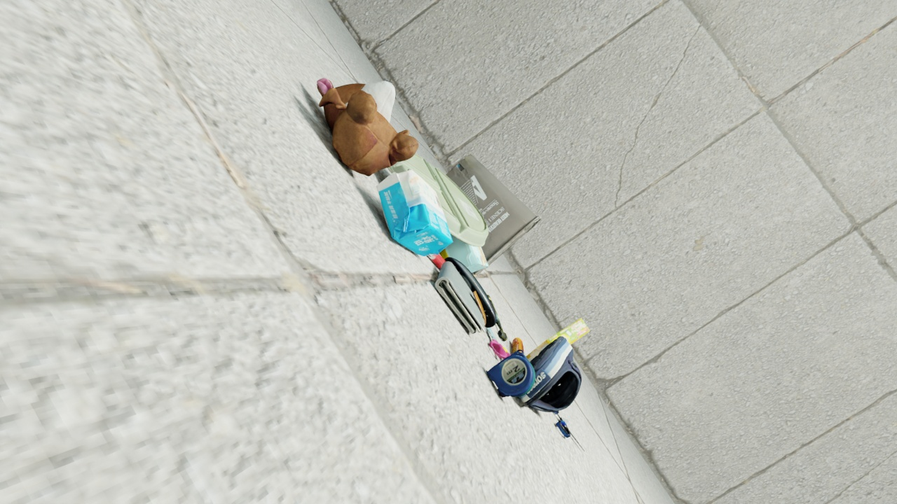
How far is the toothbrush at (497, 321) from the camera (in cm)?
126.6
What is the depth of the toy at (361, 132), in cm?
91.9
